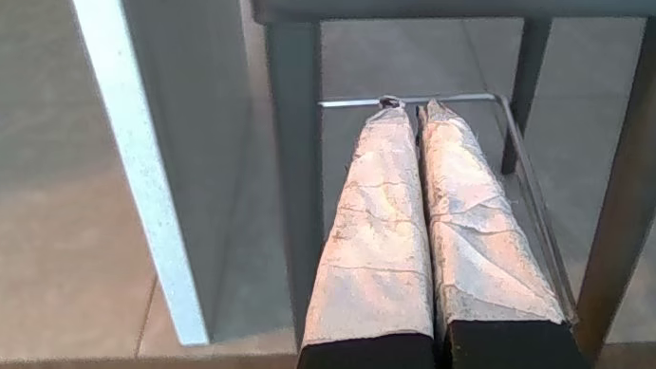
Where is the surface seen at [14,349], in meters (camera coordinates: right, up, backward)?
(-0.421, -0.222, -0.861)

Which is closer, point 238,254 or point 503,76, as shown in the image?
point 238,254

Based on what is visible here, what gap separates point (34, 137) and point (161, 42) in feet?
2.278

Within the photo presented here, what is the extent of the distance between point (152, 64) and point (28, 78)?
912 millimetres

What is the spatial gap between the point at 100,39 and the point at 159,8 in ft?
0.365

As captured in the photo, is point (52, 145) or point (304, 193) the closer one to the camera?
point (304, 193)

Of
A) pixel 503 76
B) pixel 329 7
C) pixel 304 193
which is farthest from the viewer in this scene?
pixel 503 76

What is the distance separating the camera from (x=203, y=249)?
829 mm

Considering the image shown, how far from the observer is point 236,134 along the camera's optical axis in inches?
43.36

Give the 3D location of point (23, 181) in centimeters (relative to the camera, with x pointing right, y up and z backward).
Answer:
(-53.5, 0.7, -111.3)

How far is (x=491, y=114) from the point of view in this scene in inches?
48.89

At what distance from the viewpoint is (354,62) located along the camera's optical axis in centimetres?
138.5

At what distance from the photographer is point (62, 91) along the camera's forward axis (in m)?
1.322

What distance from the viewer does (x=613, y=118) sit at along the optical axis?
1225mm

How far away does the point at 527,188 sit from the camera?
1.067 meters

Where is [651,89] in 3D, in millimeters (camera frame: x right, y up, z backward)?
(284, 83, -521)

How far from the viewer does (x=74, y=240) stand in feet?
3.305

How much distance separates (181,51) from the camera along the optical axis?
28.22 inches

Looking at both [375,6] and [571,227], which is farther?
[571,227]

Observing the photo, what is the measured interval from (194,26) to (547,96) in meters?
0.808

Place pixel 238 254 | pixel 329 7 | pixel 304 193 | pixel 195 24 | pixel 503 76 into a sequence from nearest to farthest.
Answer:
pixel 329 7, pixel 304 193, pixel 195 24, pixel 238 254, pixel 503 76

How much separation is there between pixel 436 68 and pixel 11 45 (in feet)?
3.267

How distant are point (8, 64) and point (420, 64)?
3.045 feet
